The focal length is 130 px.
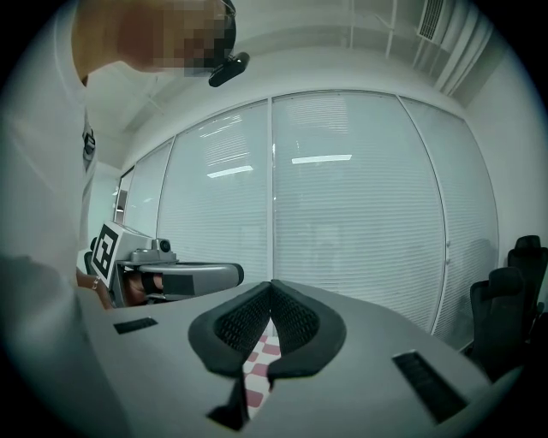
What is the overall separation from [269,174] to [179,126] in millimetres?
1359

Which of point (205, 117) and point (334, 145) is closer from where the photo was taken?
point (334, 145)

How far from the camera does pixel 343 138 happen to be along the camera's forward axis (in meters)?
0.669

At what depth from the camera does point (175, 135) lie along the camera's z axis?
1.057 m

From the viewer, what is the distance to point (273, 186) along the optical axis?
0.736 m

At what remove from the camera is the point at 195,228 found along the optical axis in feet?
2.718

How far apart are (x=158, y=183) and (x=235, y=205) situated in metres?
0.990

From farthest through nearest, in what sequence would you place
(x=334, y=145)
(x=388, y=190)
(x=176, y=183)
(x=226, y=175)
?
(x=176, y=183)
(x=226, y=175)
(x=334, y=145)
(x=388, y=190)

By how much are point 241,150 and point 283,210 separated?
1.681 ft

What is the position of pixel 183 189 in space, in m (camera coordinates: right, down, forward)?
(-0.729, -0.218, 0.907)

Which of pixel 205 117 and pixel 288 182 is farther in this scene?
pixel 205 117

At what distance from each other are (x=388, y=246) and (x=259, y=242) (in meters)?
0.701

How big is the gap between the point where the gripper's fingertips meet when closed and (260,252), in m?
0.618

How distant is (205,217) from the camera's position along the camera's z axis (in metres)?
0.816

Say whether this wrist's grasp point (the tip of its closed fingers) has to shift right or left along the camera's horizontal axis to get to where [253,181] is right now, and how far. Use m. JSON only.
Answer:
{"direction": "left", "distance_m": 0.121}

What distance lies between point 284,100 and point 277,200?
2.734 feet

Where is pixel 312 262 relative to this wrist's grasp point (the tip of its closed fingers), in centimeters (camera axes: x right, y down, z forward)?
(20.9, 18.5, 52.8)

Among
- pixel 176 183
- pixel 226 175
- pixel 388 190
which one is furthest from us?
pixel 176 183

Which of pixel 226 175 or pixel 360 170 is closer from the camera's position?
pixel 360 170

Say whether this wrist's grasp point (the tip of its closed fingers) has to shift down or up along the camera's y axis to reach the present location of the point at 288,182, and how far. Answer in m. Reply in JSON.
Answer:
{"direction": "up", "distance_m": 0.246}

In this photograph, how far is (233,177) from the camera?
802mm

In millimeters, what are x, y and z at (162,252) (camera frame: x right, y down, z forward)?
(-154, 50, 142)

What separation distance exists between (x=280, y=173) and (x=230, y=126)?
0.623m

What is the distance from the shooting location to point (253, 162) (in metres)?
0.782

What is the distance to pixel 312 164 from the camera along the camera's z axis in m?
0.699

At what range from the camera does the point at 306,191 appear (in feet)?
2.256

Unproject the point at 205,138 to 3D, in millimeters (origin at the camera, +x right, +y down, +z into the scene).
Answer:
(-593, -675, 934)
